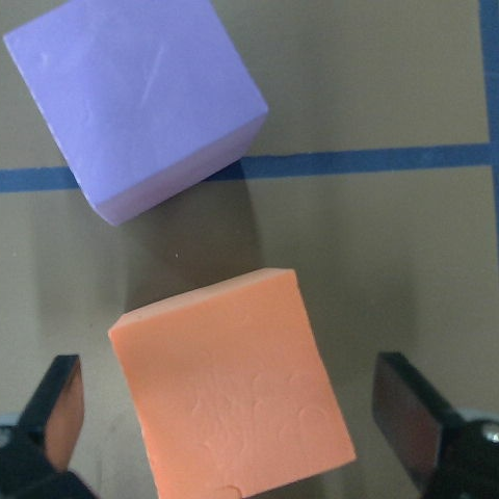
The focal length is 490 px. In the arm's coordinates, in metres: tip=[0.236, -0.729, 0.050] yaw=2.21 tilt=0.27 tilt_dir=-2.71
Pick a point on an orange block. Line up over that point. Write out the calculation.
Orange block: at (240, 416)
Going straight down, the gripper lands at: (227, 365)
Offset right in the picture: about 0.002 m
Offset up in the picture: about -0.013 m
Picture right, in the arm's axes = (cos(yaw), sin(yaw)) = (cos(2.21), sin(2.21)) = (-0.597, 0.803)
Picture up, in the arm's axes = (-sin(yaw), cos(yaw)) = (-0.803, -0.597)
Move = offset right * picture right + offset up * picture up = 0.002 * (-0.597, 0.803) + (-0.013) * (-0.803, -0.597) = (0.009, 0.009) m
New position = tip + move = (0.236, -0.729) + (0.009, 0.009) = (0.245, -0.720) m
Distance to move = sqrt(0.009^2 + 0.009^2) = 0.013 m
Already lined up (within 0.02 m)? 0.013 < 0.02, so yes
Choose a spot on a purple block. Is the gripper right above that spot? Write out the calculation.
Purple block: at (148, 98)
Going straight down, the gripper lands at: (227, 365)
Offset right in the picture: about -0.025 m
Offset up in the picture: about 0.083 m
Picture right, in the arm's axes = (cos(yaw), sin(yaw)) = (cos(2.21), sin(2.21)) = (-0.597, 0.803)
Picture up, in the arm's axes = (-sin(yaw), cos(yaw)) = (-0.803, -0.597)
Move = offset right * picture right + offset up * picture up = -0.025 * (-0.597, 0.803) + 0.083 * (-0.803, -0.597) = (-0.052, -0.070) m
New position = tip + move = (0.236, -0.729) + (-0.052, -0.070) = (0.184, -0.799) m
Distance to move = sqrt((-0.052)^2 + (-0.070)^2) = 0.087 m
Lined up (within 0.02 m)? 0.087 >= 0.02, so no
